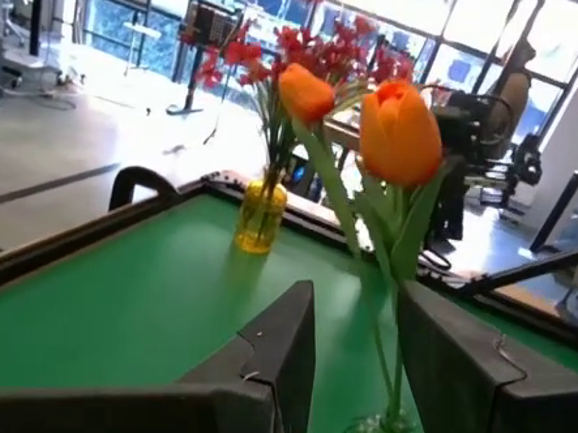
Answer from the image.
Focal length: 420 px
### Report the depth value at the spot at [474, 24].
398.7 cm, roughly.

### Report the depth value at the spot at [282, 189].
64.0 cm, roughly.

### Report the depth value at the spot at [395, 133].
16.7 cm, roughly.

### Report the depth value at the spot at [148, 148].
349.9 cm, roughly.

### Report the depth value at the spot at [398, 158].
17.3 cm, roughly.

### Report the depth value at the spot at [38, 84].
384.4 cm, roughly.

